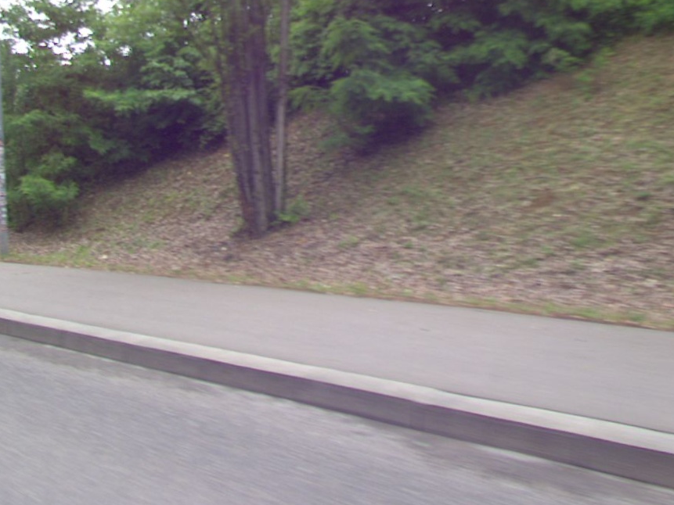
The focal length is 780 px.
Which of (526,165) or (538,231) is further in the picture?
(526,165)

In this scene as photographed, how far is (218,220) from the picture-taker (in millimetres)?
14714

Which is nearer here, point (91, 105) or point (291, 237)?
point (291, 237)

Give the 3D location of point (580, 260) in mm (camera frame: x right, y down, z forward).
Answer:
(2921, 83, 9539)

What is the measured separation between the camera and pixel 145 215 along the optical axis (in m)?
16.5

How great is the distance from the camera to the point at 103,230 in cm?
1673

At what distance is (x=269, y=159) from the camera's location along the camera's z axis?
1329 centimetres

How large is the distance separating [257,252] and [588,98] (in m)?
6.00

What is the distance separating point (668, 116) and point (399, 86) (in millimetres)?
4417

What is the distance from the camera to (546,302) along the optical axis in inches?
341

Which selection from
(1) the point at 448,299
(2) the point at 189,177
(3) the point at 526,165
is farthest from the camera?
(2) the point at 189,177

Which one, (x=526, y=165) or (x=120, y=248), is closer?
(x=526, y=165)

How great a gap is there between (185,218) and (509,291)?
26.7 feet

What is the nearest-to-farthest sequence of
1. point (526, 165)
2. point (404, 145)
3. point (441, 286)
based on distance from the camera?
point (441, 286)
point (526, 165)
point (404, 145)

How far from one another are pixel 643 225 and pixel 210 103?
1125 cm

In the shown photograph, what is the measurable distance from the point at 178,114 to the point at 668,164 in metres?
11.2

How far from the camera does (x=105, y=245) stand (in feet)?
51.1

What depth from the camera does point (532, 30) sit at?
14.8m

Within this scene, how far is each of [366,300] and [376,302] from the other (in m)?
0.27

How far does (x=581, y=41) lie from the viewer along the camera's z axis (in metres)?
14.1

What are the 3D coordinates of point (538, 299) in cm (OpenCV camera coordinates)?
(222, 50, 880)

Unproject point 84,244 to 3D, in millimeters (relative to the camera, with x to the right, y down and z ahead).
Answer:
(-5308, -170, 16239)

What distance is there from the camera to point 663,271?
28.9 ft
